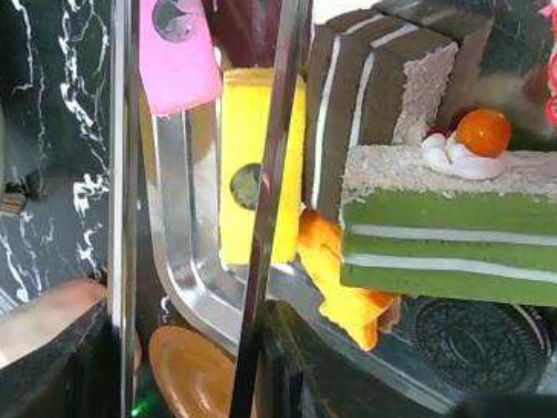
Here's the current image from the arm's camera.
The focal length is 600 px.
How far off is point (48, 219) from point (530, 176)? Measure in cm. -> Roughly 36 cm in a straight line.
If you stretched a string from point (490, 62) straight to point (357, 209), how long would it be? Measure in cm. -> Straight line: 6 cm.
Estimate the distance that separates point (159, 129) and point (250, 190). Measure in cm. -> Somewhere around 9 cm.
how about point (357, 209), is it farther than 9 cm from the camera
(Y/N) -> Y
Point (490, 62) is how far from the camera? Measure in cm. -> About 18 cm from the camera.
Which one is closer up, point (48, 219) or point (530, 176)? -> Point (530, 176) is the nearer one.
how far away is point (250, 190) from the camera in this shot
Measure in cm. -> Somewhere near 21 cm.
